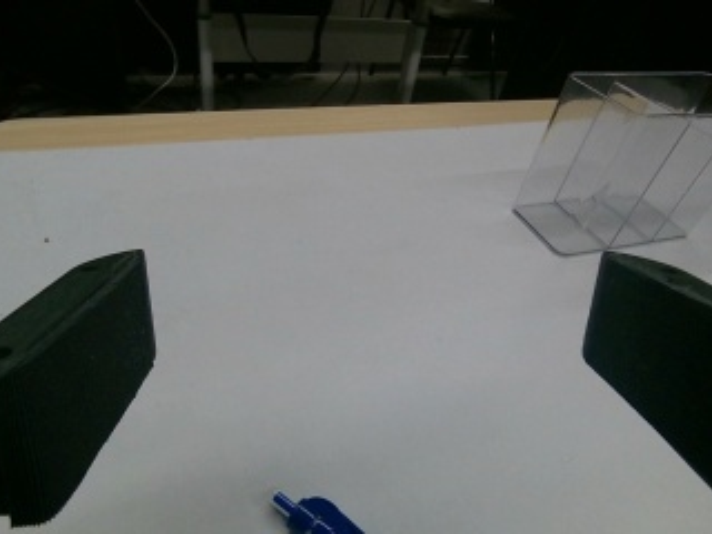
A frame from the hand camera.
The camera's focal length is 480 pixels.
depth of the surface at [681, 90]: 34.2 cm.
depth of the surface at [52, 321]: 6.4 cm.
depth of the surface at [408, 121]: 50.9 cm.
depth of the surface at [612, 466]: 21.8 cm.
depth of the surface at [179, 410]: 20.6 cm.
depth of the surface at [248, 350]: 23.5 cm.
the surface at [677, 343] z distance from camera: 8.4 cm.
